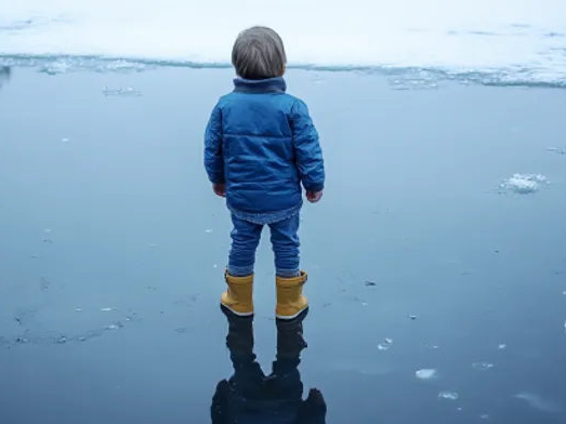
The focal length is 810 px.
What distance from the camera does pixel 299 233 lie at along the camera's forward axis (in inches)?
173

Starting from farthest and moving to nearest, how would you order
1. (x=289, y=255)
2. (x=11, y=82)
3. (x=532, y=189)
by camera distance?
(x=11, y=82) → (x=532, y=189) → (x=289, y=255)

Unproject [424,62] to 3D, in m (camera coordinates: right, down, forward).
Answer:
(1.38, -1.46, 7.85)

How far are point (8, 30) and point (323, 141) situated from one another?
5.48 m

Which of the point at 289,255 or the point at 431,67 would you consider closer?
the point at 289,255

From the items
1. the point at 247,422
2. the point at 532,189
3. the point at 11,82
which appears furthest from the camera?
the point at 11,82

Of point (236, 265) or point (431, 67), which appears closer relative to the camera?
point (236, 265)

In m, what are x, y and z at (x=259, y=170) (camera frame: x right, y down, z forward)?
(-0.10, -0.17, 3.36)

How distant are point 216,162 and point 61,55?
5260 mm

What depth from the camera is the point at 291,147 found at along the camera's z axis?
3.36m

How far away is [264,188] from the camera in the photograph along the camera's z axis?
340cm

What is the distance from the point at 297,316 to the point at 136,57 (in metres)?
5.06

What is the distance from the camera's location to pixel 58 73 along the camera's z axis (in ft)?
24.6

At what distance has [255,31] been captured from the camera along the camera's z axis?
3.25 meters

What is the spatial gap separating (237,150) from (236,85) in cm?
27

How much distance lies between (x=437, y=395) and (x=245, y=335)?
35.0 inches

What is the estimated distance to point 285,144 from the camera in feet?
10.9

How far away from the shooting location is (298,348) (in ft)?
11.2

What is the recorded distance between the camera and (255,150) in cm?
335

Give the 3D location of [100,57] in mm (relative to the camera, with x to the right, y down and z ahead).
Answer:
(-1833, -1546, 8085)

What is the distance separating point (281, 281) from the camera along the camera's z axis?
3.54 metres

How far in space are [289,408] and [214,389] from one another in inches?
12.2
